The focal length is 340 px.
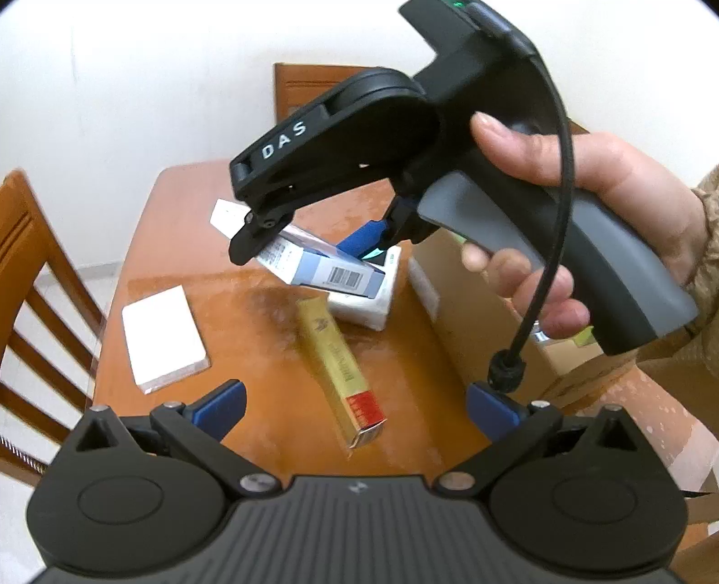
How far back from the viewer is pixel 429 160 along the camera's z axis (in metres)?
0.129

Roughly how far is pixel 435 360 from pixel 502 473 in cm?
27.3

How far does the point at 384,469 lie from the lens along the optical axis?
24.4 centimetres

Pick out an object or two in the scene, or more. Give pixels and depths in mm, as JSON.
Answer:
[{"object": "gold box", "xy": [343, 365], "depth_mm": 265}, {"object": "table", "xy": [280, 406], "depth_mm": 271}]

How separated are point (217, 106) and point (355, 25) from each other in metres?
0.548

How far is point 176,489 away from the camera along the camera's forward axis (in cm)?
4.9

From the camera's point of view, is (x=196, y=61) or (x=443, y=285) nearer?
(x=443, y=285)

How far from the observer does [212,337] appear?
309 mm

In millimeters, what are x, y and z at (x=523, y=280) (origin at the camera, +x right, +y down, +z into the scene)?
(59, -4, 112)

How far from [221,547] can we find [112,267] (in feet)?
5.461

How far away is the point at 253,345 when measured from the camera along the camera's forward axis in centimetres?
31.1

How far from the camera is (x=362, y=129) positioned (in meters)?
0.109

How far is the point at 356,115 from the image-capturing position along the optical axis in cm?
10.2

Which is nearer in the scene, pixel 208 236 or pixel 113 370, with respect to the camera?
pixel 113 370

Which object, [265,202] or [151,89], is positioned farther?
[151,89]

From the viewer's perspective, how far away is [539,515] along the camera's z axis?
0.142ft

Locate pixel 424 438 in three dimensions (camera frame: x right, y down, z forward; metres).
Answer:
(0.056, 0.125, 0.267)

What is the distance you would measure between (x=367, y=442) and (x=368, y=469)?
0.023 metres
